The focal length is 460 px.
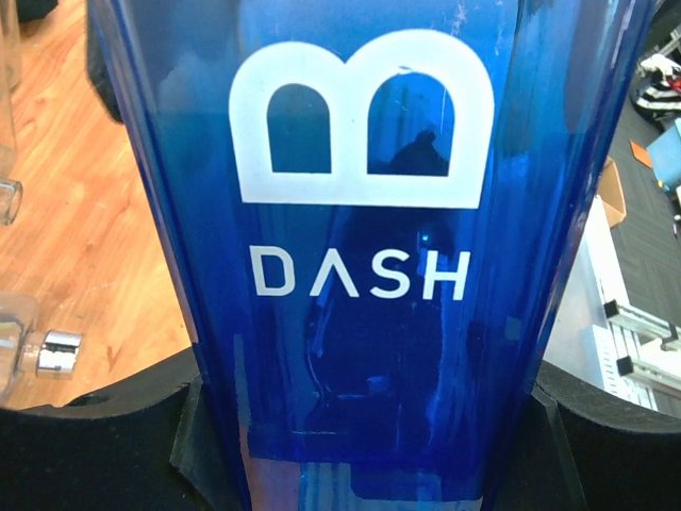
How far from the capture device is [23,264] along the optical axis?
42.5 centimetres

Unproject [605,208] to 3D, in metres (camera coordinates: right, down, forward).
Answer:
(0.624, -0.112, 1.035)

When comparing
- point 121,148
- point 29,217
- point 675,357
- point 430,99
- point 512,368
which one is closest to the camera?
point 430,99

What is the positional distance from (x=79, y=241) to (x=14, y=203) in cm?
15.2

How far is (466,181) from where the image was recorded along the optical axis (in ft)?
0.19

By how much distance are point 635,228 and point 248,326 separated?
3.19 metres

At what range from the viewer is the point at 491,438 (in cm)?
8.3

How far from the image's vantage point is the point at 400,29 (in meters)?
0.05

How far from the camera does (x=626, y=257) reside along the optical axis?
2446mm

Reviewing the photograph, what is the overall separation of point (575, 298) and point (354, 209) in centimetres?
81.9

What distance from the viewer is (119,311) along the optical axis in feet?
1.44

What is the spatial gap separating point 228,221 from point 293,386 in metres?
0.03

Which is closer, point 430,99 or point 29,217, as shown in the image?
point 430,99

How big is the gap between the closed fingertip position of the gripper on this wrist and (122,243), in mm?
397

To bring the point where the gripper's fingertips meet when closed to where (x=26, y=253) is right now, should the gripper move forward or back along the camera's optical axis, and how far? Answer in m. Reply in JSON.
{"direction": "forward", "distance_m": 0.280}

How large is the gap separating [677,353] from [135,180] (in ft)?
2.97

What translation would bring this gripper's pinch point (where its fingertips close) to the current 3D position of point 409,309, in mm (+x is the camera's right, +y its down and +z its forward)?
(1, -12, -79)

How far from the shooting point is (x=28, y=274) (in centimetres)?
42.3

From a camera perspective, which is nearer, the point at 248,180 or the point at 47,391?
the point at 248,180

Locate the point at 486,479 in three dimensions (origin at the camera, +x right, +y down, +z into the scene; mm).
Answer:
(30, 45, 90)

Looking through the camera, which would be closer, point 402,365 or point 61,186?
point 402,365

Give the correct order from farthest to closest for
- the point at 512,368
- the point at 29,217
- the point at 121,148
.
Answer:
the point at 121,148 > the point at 29,217 > the point at 512,368

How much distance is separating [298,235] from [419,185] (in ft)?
0.06

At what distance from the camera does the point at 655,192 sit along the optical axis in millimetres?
3096

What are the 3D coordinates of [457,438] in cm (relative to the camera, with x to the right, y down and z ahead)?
(2.2, 3.4, 8.4)

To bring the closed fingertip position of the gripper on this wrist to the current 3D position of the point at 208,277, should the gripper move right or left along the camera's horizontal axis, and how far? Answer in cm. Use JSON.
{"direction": "left", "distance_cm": 2.9}

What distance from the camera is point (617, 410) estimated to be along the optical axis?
69 millimetres
